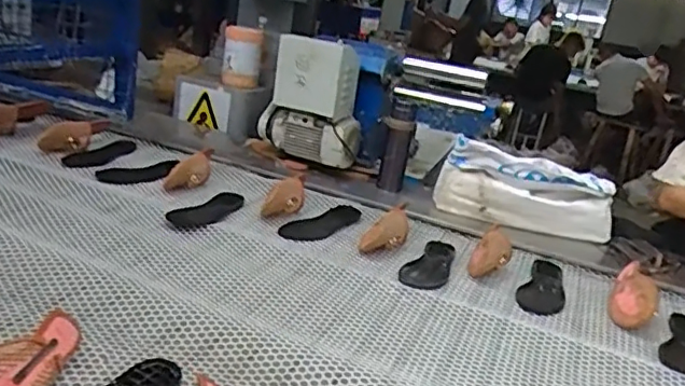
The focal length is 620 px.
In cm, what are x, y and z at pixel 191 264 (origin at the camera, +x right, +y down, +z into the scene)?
(-27.7, 13.1, 112.8)

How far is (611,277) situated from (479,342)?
1.516 feet

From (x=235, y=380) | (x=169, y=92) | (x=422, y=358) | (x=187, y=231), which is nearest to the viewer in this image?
(x=235, y=380)

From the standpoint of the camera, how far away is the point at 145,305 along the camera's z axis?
101.7 centimetres

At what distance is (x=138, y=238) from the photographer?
1183mm

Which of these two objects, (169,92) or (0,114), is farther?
(169,92)

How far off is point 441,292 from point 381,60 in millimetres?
688

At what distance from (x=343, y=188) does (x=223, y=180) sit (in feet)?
1.07

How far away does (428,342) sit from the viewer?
3.363 ft

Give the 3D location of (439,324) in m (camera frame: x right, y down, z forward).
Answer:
(0.171, 0.230, 1.084)

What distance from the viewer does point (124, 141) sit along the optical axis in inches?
64.04

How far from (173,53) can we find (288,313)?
1192 mm

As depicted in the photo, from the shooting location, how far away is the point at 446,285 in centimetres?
122.5

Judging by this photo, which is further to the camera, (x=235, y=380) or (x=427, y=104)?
(x=427, y=104)

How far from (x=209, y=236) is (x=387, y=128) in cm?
57.1

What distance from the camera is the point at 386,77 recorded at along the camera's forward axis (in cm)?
163.5

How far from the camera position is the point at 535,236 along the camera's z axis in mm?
1510

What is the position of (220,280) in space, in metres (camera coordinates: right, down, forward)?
(-0.216, 0.155, 1.089)

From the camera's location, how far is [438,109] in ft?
5.35

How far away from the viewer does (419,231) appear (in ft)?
4.60

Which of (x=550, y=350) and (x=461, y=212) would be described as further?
(x=461, y=212)

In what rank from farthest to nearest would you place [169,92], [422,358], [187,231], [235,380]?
[169,92] → [187,231] → [422,358] → [235,380]

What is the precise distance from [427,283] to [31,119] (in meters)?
1.12
